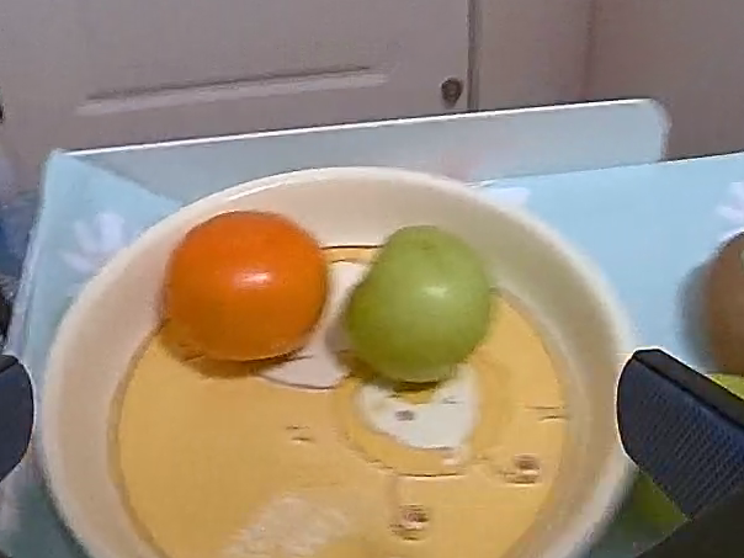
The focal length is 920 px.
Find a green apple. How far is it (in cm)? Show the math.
Pixel: (416, 306)
Opposite edges: (377, 382), (464, 240)
Span in the image = √((464 − 377)² + (382 − 240)²) = 167 px
Real span ≈ 5.7 cm
Depth = focal length × real span / span in the image = 920 × 5.7 / 167 = 31.4 cm
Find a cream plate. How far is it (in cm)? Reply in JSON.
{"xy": [90, 386], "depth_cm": 31.1}
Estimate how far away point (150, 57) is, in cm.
137.7
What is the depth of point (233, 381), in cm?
32.8
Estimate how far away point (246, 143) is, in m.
0.39
